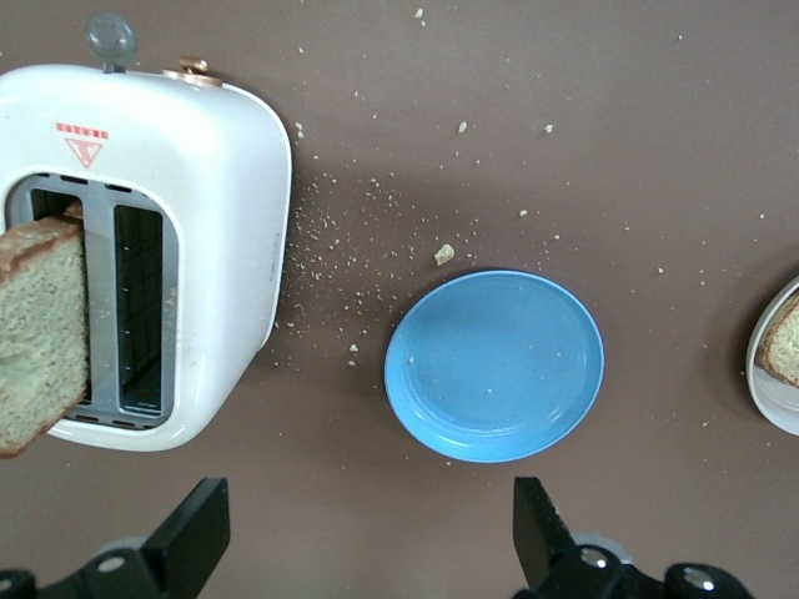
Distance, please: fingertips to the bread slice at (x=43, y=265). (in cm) 19.6 centimetres
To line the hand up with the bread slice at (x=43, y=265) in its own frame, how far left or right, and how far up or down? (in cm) 16.5 centimetres left; 7.5 centimetres up
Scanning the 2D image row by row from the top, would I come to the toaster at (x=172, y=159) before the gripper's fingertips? yes
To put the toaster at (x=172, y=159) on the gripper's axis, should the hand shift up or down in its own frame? up
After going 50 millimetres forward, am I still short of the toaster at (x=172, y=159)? yes
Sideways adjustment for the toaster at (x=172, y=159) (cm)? 10.3 centimetres left
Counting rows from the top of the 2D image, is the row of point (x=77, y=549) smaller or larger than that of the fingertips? larger
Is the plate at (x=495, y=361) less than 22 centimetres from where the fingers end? no
